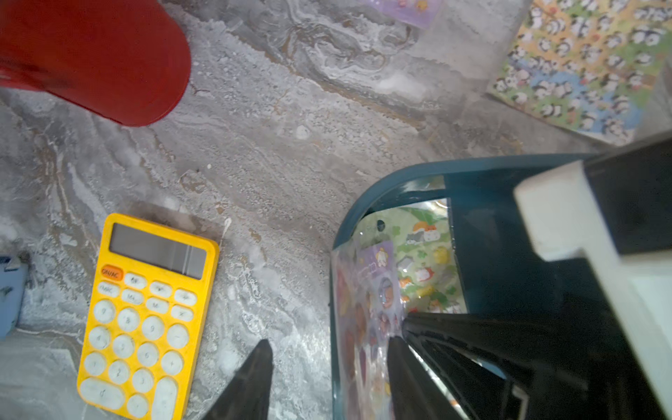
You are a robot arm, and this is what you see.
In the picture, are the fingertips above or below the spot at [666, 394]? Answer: In the picture, the fingertips are above the spot at [666, 394].
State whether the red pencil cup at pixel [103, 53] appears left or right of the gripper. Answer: Pretty sure it's left.
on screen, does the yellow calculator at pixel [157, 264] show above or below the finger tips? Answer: In the photo, the yellow calculator at pixel [157, 264] is above the finger tips.
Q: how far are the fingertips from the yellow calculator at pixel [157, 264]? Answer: Estimated at 14.5 cm.
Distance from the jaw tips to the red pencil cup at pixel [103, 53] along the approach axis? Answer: About 9.1 cm, forward only.
